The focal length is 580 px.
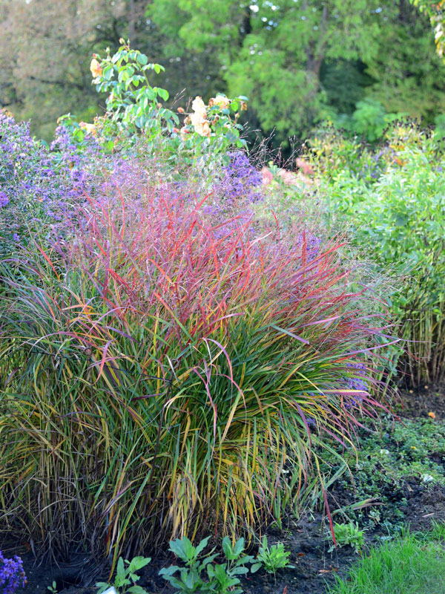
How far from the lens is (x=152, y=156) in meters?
3.94

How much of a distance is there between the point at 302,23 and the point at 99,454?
19972mm

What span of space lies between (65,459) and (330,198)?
128 inches

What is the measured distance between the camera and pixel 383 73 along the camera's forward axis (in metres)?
21.8

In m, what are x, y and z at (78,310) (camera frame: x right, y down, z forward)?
(-0.63, 0.06, 2.54)

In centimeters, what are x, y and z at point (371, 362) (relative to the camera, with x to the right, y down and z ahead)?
(89, 39, 348)

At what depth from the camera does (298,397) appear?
2.49m

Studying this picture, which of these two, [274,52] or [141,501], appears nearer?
[141,501]

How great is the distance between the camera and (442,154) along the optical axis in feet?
24.5

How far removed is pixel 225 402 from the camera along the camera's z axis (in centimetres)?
239

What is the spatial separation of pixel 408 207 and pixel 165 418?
2981 millimetres

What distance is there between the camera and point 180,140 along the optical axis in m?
4.68

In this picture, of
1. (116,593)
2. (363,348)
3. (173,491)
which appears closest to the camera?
(116,593)

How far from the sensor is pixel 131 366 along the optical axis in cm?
237

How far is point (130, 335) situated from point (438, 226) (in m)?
3.03

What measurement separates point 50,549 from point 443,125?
20.2 metres

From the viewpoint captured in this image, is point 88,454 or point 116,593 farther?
point 88,454

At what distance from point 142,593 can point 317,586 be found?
28.4 inches

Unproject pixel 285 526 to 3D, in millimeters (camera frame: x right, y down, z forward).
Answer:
(303, 1107, 2812)

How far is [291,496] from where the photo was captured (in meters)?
2.99

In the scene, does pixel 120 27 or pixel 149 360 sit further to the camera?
pixel 120 27

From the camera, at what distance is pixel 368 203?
4.82 m

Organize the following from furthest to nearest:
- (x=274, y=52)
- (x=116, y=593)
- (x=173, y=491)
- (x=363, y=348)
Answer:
(x=274, y=52) > (x=363, y=348) > (x=173, y=491) > (x=116, y=593)
